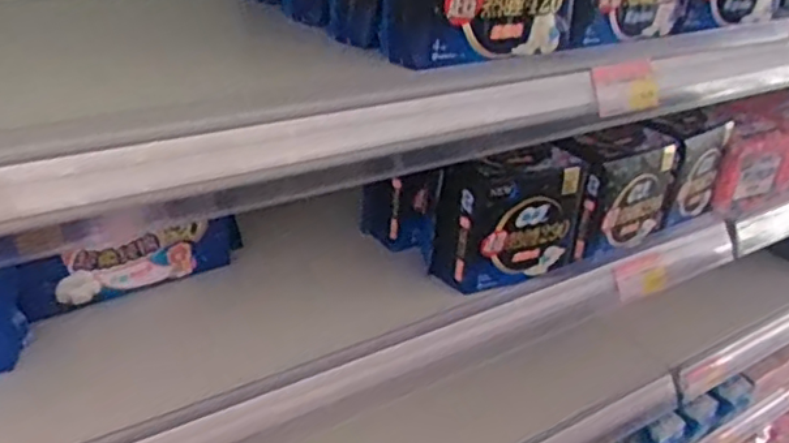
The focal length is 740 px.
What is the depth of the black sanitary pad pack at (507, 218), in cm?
65.8
